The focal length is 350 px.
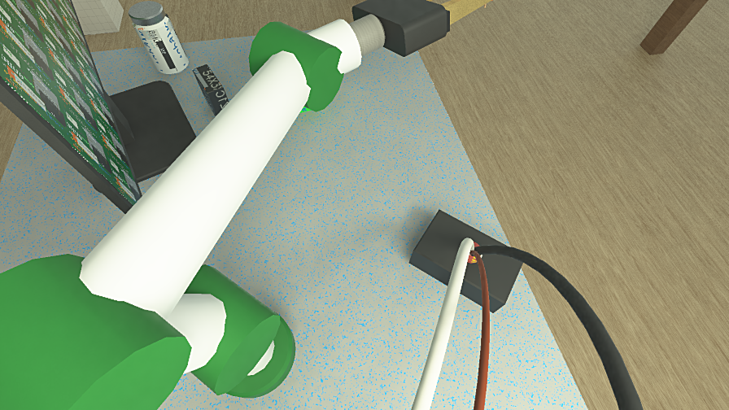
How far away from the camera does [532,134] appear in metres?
1.637

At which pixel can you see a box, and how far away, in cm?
(211, 89), 56.4 cm

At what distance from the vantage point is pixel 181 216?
0.224 meters

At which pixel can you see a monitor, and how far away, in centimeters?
[78, 104], 35.3 centimeters

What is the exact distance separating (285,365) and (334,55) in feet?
1.164

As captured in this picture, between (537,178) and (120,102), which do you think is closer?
(120,102)

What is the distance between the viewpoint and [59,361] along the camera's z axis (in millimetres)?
153

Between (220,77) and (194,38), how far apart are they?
5.067ft

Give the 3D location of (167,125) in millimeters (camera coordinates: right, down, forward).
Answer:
(-346, -139, 616)

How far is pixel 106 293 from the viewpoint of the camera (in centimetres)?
18.4

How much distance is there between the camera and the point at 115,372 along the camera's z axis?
158mm

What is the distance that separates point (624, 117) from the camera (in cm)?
171.4

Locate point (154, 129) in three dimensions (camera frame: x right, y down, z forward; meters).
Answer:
(-0.366, -0.131, 0.610)

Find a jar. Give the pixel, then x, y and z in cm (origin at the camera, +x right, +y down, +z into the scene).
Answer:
(159, 37), at (-36.8, -30.1, 63.0)

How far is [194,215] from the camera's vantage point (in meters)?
0.231

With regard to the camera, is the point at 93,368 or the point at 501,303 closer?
the point at 93,368

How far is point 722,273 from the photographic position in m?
1.301

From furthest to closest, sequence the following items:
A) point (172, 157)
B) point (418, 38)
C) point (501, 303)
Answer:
point (172, 157)
point (501, 303)
point (418, 38)

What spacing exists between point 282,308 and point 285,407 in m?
0.116

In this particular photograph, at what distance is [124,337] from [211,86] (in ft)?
1.617
